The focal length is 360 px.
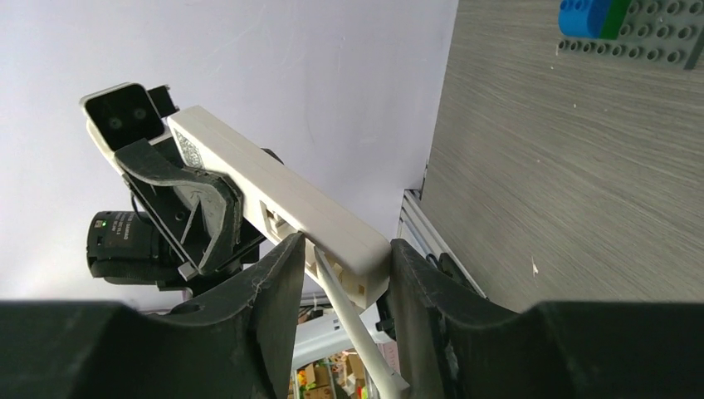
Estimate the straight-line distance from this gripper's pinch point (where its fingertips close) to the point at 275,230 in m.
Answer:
0.035

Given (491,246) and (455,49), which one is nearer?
(491,246)

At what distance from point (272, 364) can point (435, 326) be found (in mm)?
43

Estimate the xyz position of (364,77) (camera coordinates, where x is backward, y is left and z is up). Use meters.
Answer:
(-0.668, -0.018, 0.229)

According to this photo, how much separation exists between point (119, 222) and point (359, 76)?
48.9cm

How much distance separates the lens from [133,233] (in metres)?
0.297

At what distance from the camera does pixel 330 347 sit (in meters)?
0.516

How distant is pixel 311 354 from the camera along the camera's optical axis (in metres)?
0.519

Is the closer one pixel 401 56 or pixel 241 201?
pixel 241 201

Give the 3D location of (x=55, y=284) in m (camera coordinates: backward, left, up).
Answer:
(-0.727, 0.612, -0.172)

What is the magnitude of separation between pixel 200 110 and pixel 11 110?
59.7 cm

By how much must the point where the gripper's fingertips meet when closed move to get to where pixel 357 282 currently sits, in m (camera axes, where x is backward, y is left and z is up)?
(0.018, -0.004, -0.013)

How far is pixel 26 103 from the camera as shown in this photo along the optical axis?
1.853ft

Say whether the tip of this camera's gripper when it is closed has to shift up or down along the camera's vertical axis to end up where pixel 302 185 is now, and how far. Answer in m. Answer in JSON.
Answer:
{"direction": "up", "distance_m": 0.023}

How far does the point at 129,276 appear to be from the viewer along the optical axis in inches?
12.13

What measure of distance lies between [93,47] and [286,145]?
33.6 centimetres

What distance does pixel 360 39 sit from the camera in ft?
2.081

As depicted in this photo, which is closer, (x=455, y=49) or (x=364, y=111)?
(x=455, y=49)

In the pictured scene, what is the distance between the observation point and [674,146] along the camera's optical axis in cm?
27.3

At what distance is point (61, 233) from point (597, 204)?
864mm

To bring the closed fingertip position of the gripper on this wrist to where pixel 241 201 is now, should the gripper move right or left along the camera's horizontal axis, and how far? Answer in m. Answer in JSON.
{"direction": "left", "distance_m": 0.052}

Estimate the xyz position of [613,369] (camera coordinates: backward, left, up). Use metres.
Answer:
(-0.030, -0.022, -0.014)

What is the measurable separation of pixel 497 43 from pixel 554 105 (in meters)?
0.140

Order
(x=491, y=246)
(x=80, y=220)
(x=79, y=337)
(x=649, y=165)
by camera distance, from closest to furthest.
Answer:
(x=79, y=337), (x=649, y=165), (x=491, y=246), (x=80, y=220)

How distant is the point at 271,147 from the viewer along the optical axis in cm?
69.3

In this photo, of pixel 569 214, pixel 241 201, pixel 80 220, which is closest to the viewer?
pixel 241 201

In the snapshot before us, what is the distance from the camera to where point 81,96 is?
0.576 m
